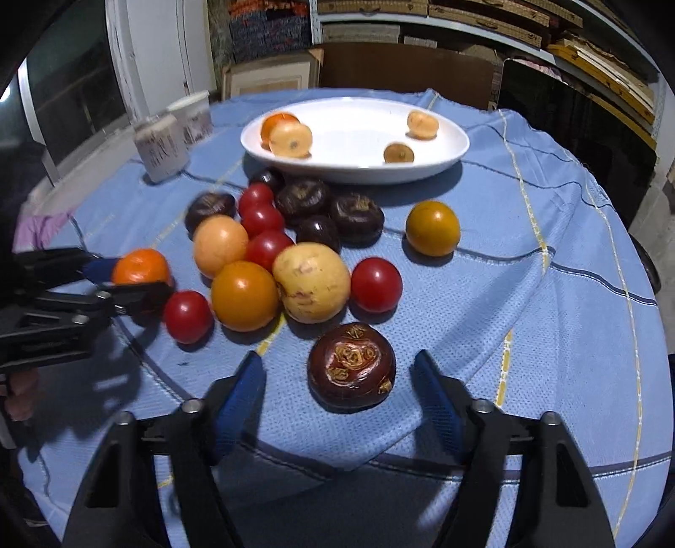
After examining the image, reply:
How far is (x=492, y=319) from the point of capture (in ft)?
0.418

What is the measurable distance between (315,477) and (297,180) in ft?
0.644

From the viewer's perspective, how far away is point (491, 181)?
0.774 feet

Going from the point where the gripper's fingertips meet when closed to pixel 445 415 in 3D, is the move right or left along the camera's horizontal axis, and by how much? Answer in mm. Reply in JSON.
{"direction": "right", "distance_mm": 35}

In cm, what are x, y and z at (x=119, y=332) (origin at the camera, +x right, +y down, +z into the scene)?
(-16.5, 3.4, 14.1)

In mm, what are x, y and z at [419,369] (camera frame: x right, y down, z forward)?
(36, 37, 109)

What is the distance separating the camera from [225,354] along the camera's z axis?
13.4cm

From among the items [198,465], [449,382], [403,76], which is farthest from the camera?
[403,76]

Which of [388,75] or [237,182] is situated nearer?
[237,182]

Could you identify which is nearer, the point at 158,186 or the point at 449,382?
the point at 449,382

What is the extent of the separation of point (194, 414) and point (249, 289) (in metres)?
0.068

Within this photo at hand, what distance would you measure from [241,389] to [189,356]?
2.65 inches

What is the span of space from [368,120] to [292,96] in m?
0.297

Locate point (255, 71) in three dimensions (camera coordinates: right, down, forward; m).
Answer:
(-0.462, -1.197, 1.015)

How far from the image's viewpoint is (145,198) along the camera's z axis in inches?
9.82

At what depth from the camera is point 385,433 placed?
4.00 inches

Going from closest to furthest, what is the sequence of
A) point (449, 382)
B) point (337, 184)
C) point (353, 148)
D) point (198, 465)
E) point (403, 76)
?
1. point (198, 465)
2. point (449, 382)
3. point (337, 184)
4. point (353, 148)
5. point (403, 76)

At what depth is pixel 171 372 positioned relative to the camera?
0.125 metres

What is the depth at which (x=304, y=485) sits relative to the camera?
0.087 meters

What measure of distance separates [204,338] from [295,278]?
7.2cm

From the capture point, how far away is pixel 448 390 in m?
0.083

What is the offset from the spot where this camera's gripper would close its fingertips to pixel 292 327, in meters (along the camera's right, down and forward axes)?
(-0.028, -0.014, 0.015)

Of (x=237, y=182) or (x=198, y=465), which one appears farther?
(x=237, y=182)

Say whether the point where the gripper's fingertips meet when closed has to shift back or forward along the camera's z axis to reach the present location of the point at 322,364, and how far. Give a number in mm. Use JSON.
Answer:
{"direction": "back", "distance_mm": 19}

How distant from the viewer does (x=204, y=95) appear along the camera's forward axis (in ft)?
0.906

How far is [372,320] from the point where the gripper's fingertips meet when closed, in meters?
0.029

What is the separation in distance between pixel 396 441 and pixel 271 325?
92 mm
